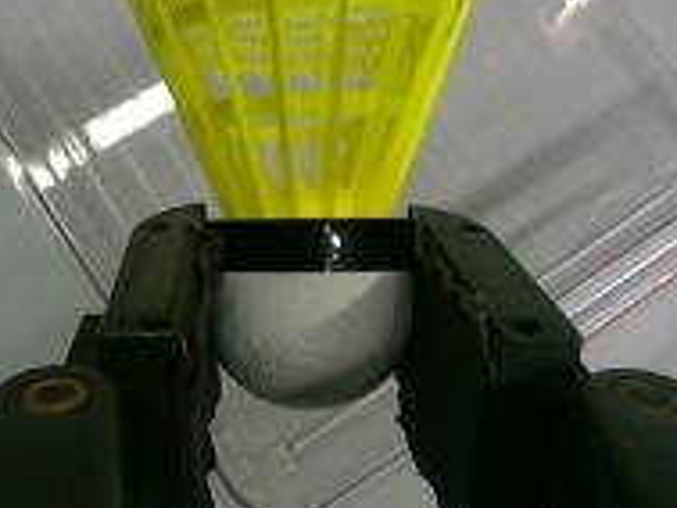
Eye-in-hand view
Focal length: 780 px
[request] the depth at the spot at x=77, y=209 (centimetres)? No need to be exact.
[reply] about 19 cm
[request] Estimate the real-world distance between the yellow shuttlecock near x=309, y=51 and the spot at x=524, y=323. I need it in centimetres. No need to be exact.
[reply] about 4 cm
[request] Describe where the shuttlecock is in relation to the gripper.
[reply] The shuttlecock is between the two jaws of the gripper.
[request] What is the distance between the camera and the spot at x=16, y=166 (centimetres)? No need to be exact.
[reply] about 19 cm
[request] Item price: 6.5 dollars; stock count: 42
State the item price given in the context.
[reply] 6.5 dollars
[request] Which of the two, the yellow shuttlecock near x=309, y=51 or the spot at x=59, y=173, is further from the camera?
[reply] the spot at x=59, y=173
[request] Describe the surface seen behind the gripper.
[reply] Clear, shiny plastic, like a tray or bin
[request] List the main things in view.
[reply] Yellow shuttlecock, black gripper jaws, clear plastic surface
